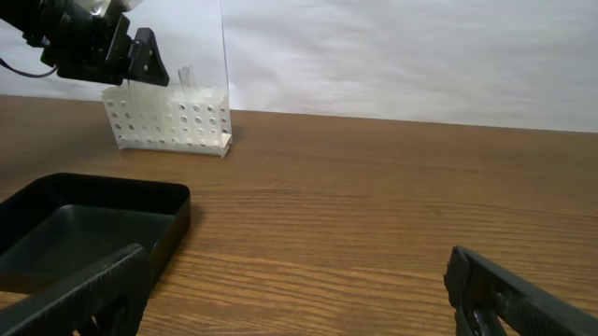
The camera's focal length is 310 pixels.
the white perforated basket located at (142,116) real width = 3.8in.
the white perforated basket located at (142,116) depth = 17.7in.
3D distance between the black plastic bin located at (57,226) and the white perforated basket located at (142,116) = 7.3in.
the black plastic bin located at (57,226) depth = 13.5in.
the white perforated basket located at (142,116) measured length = 7.1in.
